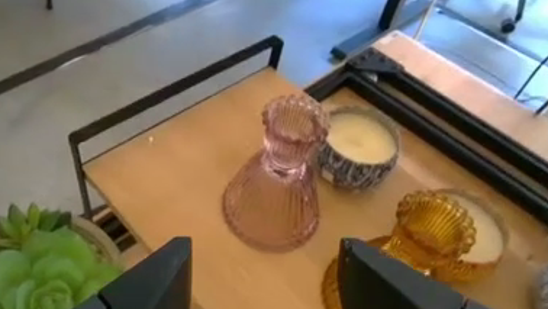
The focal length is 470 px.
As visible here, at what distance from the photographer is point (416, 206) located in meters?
0.247

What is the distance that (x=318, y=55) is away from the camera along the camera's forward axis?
221.1 cm

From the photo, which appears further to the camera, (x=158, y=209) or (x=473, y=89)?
(x=473, y=89)

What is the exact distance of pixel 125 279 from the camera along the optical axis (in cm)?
7.8

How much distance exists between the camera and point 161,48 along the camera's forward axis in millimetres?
2071

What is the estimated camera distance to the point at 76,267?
0.273 metres

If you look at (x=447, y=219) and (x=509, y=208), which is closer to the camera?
(x=447, y=219)

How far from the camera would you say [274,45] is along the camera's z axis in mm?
415

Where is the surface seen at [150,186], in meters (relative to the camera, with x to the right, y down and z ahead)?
(-0.090, 0.023, 0.329)

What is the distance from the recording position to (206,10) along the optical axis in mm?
2319

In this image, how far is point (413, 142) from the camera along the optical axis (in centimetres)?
63.6

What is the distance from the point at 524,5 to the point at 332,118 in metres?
2.685

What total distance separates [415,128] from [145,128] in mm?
399

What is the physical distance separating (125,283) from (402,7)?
2413 mm

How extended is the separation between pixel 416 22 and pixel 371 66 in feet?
6.245

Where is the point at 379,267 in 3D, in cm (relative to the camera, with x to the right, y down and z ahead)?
(1.9, 2.1, 8.9)

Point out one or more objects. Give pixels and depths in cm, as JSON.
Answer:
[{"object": "succulent", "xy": [28, 272], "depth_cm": 25.9}, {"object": "pink holder", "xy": [276, 179], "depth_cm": 29.6}]
